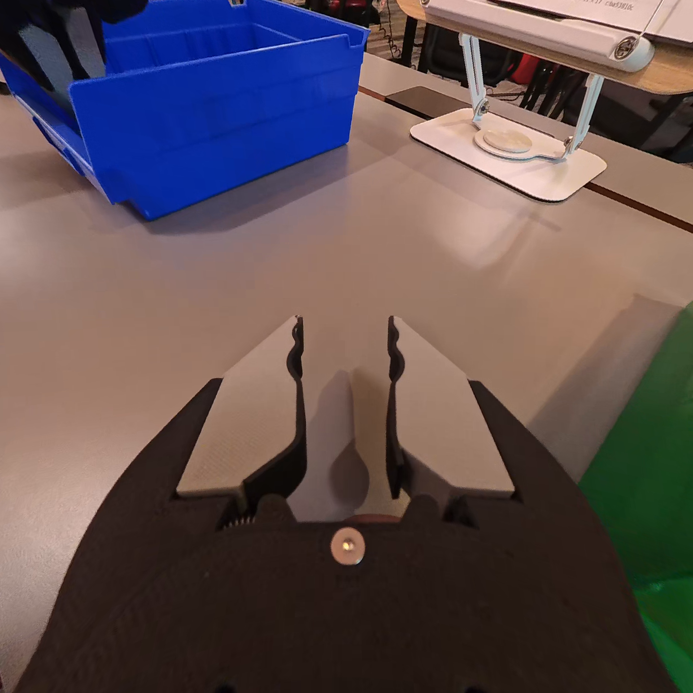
Question: From where this photo was taken, how far away is the spot at pixel <160, 248>?
Answer: Estimated at 9.9 inches.

Question: Which one is more distant from the lens: the spot at pixel <41, 599> or the spot at pixel <408, 26>?
Answer: My answer is the spot at pixel <408, 26>.

Question: How far away from the viewer does the spot at pixel <138, 676> sit?
Answer: The camera is 1.5 inches from the spot at pixel <138, 676>.

